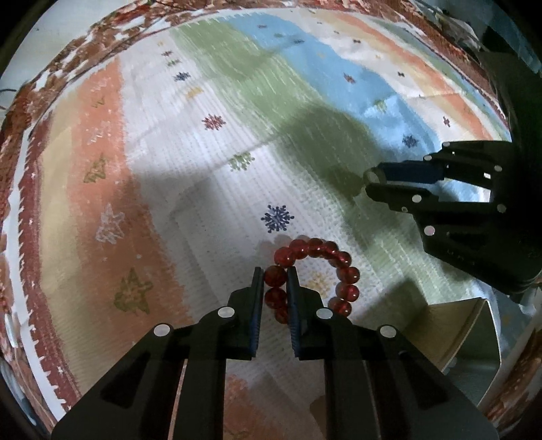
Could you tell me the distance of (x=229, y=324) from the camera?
2.85 inches

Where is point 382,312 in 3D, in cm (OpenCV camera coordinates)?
(8.8, 7.2, 14.0)

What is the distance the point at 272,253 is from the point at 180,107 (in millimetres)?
180

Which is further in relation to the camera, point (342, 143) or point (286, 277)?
point (342, 143)

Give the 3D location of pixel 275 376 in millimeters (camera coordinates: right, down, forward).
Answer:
(1, 108, 118)

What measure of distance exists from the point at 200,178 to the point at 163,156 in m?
0.046

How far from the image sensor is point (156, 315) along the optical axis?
125 millimetres

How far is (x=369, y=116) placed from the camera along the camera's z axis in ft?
0.651

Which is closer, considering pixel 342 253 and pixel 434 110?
pixel 342 253

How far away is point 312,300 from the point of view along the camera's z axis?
8.9cm

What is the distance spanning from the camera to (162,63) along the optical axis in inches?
8.37

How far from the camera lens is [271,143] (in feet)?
0.572

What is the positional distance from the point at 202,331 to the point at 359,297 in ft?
0.395

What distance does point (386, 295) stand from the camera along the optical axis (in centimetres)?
14.5

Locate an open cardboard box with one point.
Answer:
[457,328]

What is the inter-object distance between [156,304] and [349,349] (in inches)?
5.27

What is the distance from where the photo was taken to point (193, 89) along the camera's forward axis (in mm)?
193

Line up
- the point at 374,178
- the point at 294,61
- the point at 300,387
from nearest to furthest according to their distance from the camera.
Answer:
the point at 300,387 → the point at 374,178 → the point at 294,61

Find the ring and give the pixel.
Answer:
(373, 176)
